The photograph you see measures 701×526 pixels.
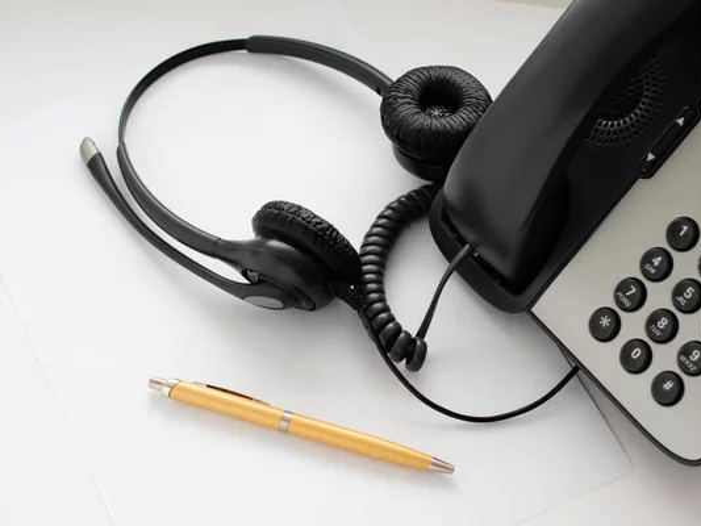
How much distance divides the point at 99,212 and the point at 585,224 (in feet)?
1.14

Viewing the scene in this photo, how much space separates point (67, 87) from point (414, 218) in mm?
299

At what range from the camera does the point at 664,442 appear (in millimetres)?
526

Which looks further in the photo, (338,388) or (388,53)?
(388,53)

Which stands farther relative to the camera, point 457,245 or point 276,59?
point 276,59

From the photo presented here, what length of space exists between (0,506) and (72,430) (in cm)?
6

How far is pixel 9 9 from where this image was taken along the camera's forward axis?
2.40 feet

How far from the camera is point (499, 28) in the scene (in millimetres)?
740

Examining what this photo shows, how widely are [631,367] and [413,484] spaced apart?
153mm

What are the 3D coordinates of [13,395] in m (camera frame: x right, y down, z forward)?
(-0.22, 0.08, 0.56)

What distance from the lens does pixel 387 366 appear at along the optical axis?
1.90ft

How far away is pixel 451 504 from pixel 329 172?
0.87 feet

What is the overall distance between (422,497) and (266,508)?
0.31ft

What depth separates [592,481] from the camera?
0.54 meters

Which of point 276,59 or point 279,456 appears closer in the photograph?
point 279,456

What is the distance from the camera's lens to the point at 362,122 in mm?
693

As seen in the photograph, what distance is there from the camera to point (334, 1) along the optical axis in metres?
0.76

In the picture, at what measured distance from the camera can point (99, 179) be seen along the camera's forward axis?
25.3 inches

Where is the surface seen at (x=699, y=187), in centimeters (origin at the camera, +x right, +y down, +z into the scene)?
(21, -5, 52)

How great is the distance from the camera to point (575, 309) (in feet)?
1.83

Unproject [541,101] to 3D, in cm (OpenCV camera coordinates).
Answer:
(11, -10, 51)
